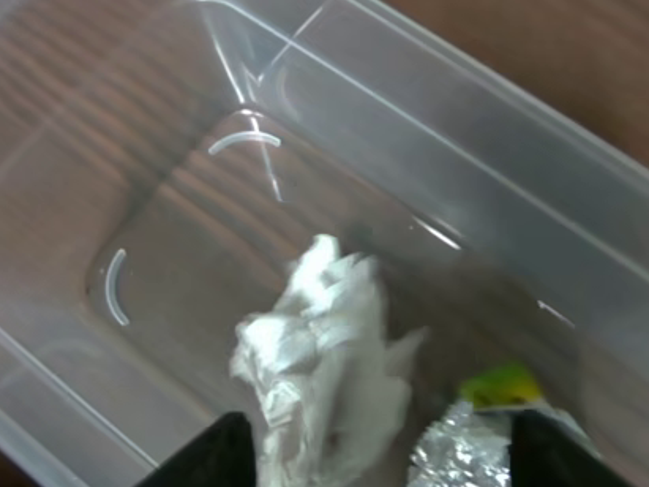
Q1. how much further back is the point at (444, 309) compared to the point at (256, 369)
A1. Around 0.044 m deeper.

Q2. Estimate the distance that separates the point at (528, 16) and the point at (256, 369).
A2. Around 0.204 m, point to point.

Q3. What's the straight distance from the point at (476, 65) over to the point at (499, 169)?
A3. Close to 0.036 m.

Q4. Need the closer of the point at (528, 16) and the point at (499, 169) to the camera.
A4. Should be the point at (499, 169).

Q5. Give the depth of the point at (210, 252) relative to the camera.
A5. Its depth is about 0.218 m.

